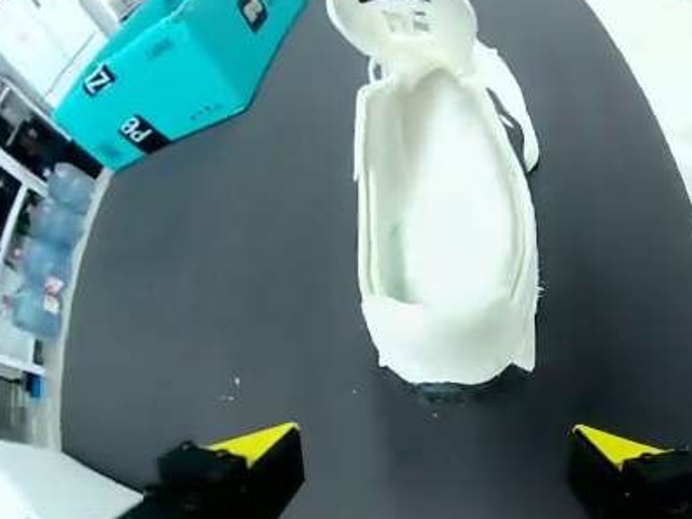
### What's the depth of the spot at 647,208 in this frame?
19.3 cm

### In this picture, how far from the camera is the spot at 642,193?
19.9 cm

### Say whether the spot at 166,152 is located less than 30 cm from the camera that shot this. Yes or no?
no

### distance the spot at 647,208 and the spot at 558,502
20.9 cm

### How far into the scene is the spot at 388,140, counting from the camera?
18.1 cm

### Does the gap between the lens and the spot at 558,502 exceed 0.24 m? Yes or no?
no

